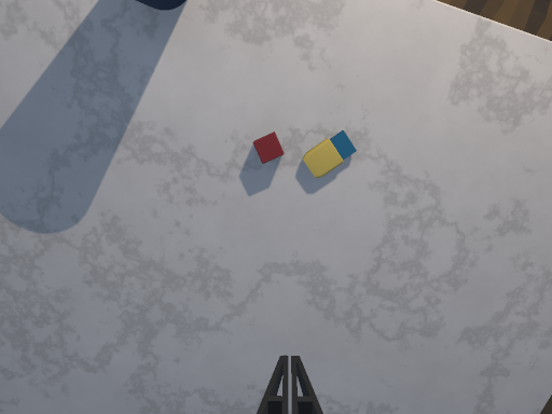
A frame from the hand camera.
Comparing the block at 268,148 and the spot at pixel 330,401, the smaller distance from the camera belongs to the block at 268,148.
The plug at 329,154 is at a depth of 340 millimetres.
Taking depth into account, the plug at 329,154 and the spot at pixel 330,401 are 294 millimetres apart.
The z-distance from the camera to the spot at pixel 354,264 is 382 millimetres.
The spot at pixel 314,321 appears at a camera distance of 401 millimetres.
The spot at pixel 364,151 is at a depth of 351 millimetres.
